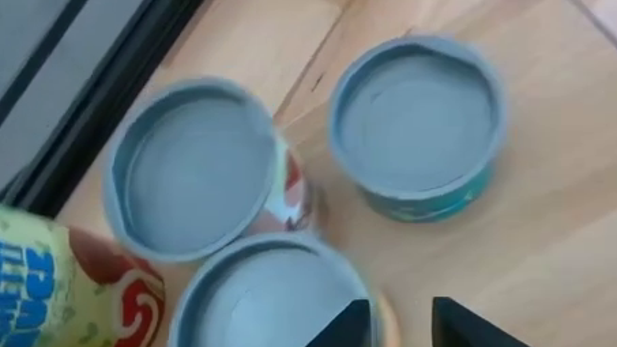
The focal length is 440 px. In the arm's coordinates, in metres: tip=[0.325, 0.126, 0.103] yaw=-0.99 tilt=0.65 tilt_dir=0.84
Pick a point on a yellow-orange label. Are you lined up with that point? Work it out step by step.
Yellow-orange label: pixel (52, 294)
Spot straight below the gripper: (418, 337)
Error right in the picture ≈ -0.115 m
Error up in the picture ≈ 0.011 m
Picture right, in the arm's axes = (cos(yaw), sin(yaw)) = (cos(-0.99), sin(-0.99)) = (0.549, -0.836)
Picture up, in the arm's axes = (-sin(yaw), cos(yaw)) = (0.836, 0.549)
Move = error right × picture right + error up × picture up = -0.115 × (0.549, -0.836) + 0.011 × (0.836, 0.549) = (-0.054, 0.102) m
Goal = tip + move = (0.325, 0.126) + (-0.054, 0.102) = (0.271, 0.228) m
Length of the move = √((-0.054)² + 0.102²) = 0.115 m
Lined up (within 0.02 m)? 0.115 ≥ 0.02, so no
